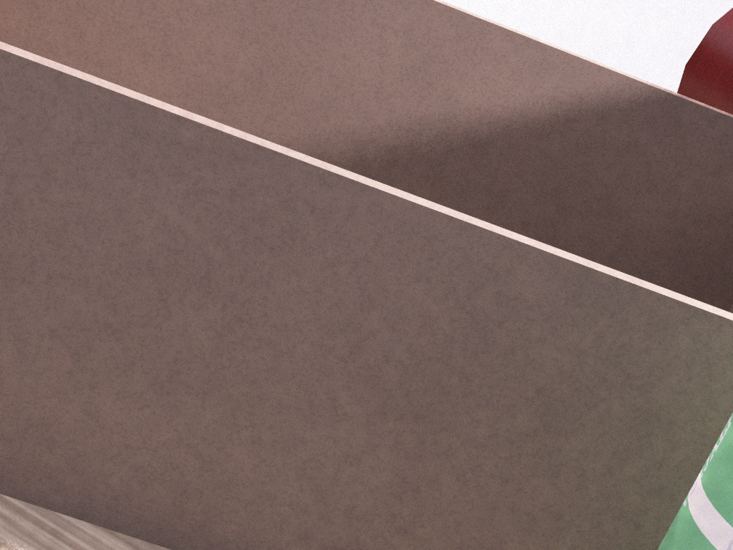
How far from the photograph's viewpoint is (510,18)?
10.927ft

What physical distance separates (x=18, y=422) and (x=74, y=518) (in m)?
0.032

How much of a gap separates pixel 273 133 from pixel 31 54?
0.897ft

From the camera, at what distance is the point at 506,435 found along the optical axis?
41.1cm

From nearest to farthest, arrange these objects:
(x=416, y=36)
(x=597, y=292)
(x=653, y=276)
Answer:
(x=597, y=292) → (x=416, y=36) → (x=653, y=276)

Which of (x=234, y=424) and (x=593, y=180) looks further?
(x=593, y=180)

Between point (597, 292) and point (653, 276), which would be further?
point (653, 276)

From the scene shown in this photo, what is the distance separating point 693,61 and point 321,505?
15.51 inches

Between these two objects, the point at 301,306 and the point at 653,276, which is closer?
the point at 301,306

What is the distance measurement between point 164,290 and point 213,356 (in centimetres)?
2.2

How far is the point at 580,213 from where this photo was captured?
658mm

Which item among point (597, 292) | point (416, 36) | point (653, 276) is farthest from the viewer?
point (653, 276)

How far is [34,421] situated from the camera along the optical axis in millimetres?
409

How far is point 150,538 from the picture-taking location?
0.423m

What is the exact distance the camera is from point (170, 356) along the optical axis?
401mm

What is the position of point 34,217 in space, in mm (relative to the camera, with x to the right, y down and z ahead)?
(-84, -15, 386)

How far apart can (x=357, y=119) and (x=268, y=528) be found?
0.848 ft

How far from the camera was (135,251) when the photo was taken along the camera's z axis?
39.0 cm

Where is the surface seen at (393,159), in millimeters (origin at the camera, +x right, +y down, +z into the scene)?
(11, -49, 648)

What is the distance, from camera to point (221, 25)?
2.051 ft

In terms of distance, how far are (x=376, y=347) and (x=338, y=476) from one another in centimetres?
4.0

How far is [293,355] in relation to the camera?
401 millimetres

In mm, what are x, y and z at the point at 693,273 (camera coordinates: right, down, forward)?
(144, -1, 669)
